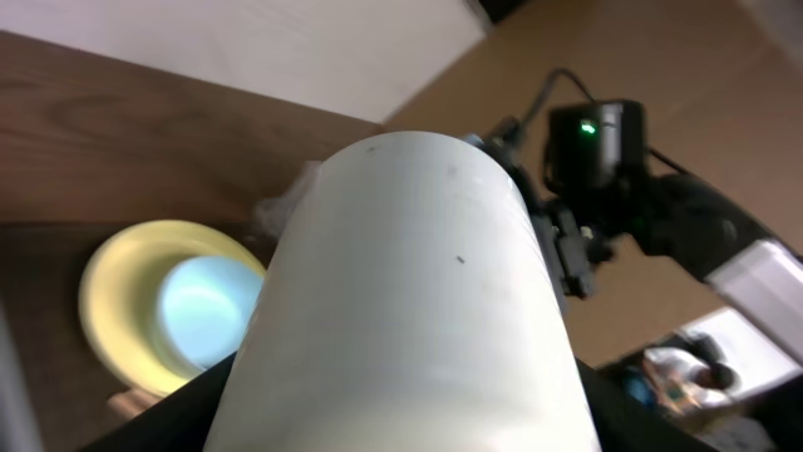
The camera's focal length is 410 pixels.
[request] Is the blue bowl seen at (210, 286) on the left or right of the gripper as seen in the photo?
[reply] left
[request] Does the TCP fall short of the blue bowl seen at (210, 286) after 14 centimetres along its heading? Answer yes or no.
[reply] yes
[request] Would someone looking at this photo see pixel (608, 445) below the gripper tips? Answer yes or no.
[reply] yes
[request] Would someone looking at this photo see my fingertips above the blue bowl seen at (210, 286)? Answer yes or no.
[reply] no
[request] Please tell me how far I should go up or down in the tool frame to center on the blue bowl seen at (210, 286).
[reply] down by 16.4 centimetres
